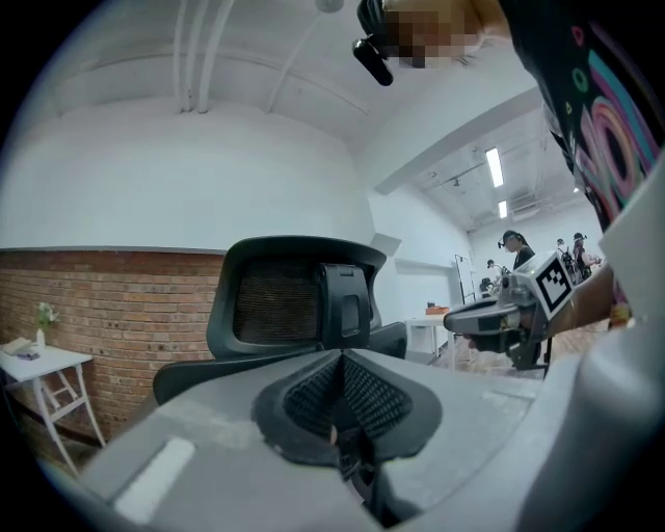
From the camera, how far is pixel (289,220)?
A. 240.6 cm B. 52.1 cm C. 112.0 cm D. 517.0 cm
C
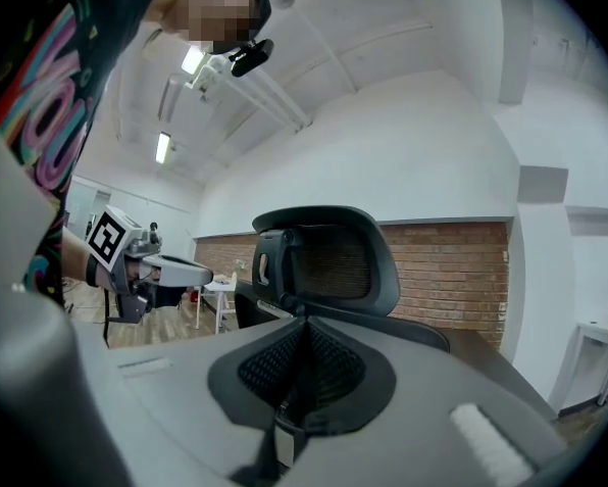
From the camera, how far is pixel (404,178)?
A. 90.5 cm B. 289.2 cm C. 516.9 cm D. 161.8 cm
A
